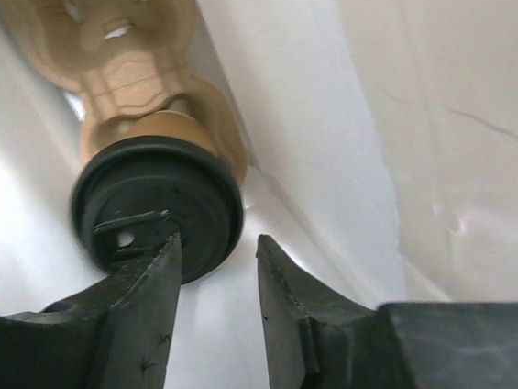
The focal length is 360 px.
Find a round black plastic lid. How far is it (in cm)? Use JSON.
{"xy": [148, 189], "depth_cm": 16.6}
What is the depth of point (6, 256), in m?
0.258
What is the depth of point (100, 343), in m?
0.060
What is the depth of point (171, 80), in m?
0.231
